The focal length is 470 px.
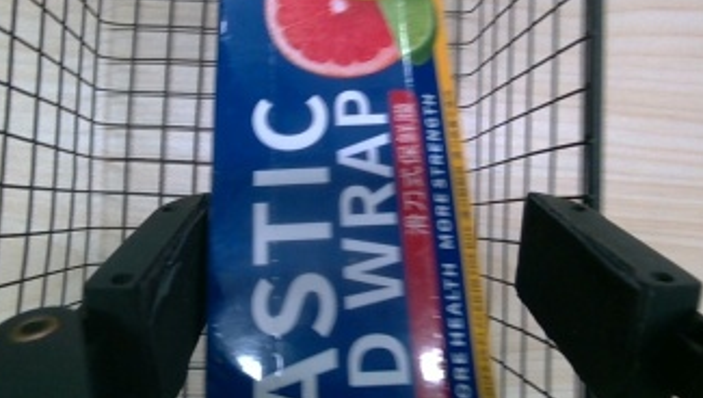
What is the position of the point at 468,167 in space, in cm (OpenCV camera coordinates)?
(4.7, -1.3, 19.6)

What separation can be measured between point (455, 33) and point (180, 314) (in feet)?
0.547

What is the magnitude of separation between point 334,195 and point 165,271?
3.3cm

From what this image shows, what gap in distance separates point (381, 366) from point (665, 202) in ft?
0.606

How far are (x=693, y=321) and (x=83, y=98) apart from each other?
19.0 centimetres

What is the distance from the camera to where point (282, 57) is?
94mm

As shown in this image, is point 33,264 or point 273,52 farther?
point 33,264

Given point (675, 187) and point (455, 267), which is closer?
point (455, 267)

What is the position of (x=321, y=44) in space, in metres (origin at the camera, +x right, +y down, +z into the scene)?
(-0.006, -0.032, 0.095)

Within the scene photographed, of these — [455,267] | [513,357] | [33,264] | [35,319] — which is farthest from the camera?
[513,357]

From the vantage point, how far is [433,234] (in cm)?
8.6

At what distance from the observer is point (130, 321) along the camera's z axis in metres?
0.060

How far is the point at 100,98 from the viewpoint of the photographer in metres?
0.172

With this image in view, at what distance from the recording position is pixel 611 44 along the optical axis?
0.677 feet

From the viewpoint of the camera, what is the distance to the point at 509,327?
0.641 ft

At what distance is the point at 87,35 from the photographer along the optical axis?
0.565 feet

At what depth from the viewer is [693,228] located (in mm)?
209

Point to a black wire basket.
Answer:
[37,152]
